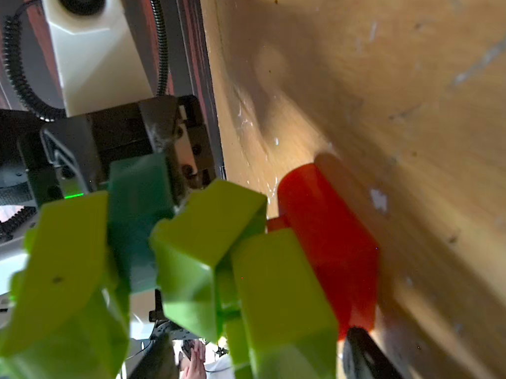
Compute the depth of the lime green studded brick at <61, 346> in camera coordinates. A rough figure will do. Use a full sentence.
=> Looking through the camera, the lime green studded brick at <61, 346> is about 71 millimeters away.
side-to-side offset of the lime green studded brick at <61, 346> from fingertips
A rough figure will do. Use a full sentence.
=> Relative to the jaws, the side-to-side position of the lime green studded brick at <61, 346> is 42 millimeters to the left.
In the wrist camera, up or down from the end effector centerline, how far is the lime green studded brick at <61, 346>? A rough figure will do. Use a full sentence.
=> The gripper's vertical error to the lime green studded brick at <61, 346>, expressed in its own frame, is 23 millimeters up.
